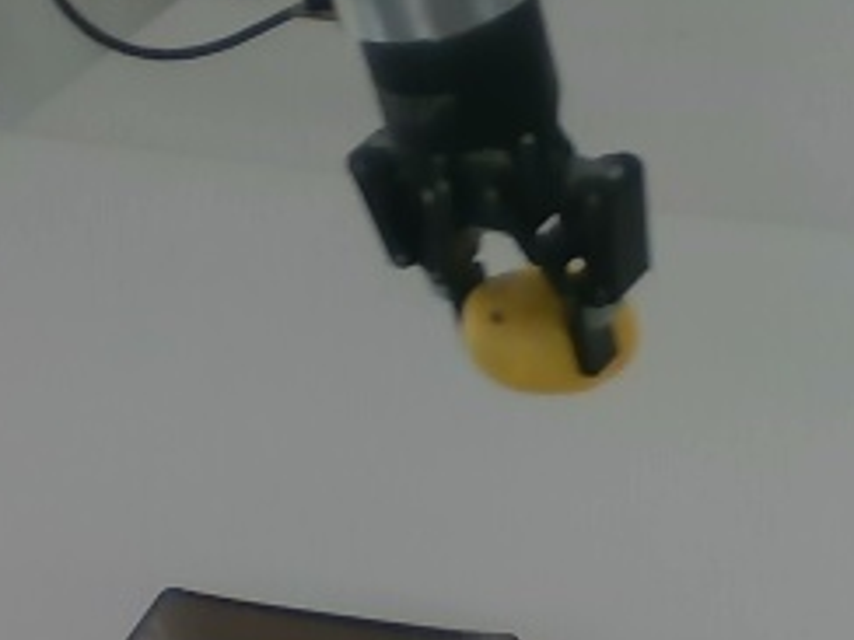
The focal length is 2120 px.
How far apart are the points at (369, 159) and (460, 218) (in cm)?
4.8
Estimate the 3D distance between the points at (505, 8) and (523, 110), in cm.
4.3
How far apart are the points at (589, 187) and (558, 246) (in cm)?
4.2
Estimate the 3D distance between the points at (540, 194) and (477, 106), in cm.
5.2
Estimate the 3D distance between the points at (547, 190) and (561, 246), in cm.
2.9
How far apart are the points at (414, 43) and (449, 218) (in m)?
0.09
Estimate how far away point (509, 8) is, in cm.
84.0
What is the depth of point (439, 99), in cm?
82.9
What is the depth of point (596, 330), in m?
0.90
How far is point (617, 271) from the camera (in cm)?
86.1
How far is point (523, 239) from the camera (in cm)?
87.5
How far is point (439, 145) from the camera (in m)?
0.84
